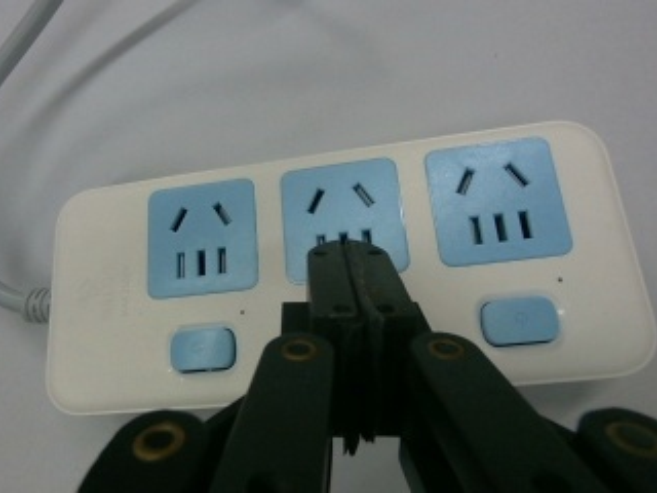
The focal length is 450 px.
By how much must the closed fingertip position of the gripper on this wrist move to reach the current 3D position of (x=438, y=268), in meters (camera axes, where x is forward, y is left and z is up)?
(0.007, -0.025, 0.002)

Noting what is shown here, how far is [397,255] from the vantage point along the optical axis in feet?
0.404

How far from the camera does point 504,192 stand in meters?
0.124

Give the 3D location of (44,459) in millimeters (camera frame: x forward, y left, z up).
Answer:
(150, 99, -74)

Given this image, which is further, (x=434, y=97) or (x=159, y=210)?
(x=434, y=97)

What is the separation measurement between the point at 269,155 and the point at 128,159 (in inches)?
2.33

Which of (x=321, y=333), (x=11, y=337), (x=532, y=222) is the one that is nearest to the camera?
(x=321, y=333)

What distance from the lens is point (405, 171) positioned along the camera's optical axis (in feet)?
0.423

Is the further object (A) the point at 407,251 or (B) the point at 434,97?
(B) the point at 434,97

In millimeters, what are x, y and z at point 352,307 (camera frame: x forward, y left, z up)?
(79, -4, -11)

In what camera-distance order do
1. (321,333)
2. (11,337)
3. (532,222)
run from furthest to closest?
(11,337)
(532,222)
(321,333)

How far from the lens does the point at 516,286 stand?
0.117 m

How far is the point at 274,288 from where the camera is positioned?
125 millimetres

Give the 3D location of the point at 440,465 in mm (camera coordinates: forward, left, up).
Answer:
(64, -16, -31)

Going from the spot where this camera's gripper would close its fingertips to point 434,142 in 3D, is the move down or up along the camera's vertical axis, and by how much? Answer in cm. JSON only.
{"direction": "up", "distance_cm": 3.8}

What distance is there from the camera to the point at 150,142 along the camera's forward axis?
0.177 metres

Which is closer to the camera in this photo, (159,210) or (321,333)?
(321,333)

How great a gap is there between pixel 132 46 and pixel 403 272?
6.24 inches

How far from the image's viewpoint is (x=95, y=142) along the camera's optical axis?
0.592 feet

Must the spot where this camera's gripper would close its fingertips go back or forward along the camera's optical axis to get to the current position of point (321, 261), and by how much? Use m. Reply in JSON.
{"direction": "back", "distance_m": 0.020}

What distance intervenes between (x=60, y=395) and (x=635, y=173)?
0.636ft

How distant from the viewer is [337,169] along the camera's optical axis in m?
0.131

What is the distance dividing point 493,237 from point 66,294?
12.6cm

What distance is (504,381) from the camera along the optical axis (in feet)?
0.210

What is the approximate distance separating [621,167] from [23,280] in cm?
22.2

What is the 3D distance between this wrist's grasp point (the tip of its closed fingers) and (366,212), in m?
0.022

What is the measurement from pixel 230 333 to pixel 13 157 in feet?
0.456
